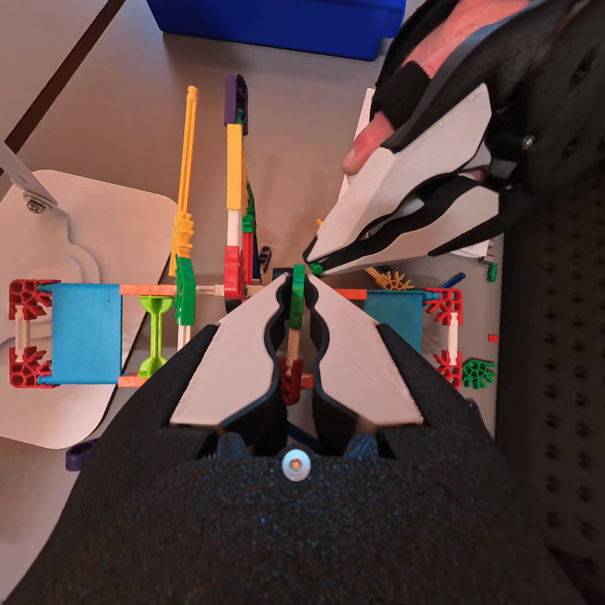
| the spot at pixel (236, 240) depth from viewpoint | 0.12 meters |
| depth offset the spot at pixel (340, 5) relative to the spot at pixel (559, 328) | 0.05 meters |
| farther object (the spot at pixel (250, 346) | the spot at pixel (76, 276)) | The spot at pixel (76, 276) |
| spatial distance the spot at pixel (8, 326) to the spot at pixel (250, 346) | 0.25 meters |
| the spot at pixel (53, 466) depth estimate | 0.19 meters |
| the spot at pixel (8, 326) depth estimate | 0.21 meters |
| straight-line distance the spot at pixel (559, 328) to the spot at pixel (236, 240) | 0.27 meters |
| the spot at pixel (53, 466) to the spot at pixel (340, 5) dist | 0.49 meters |
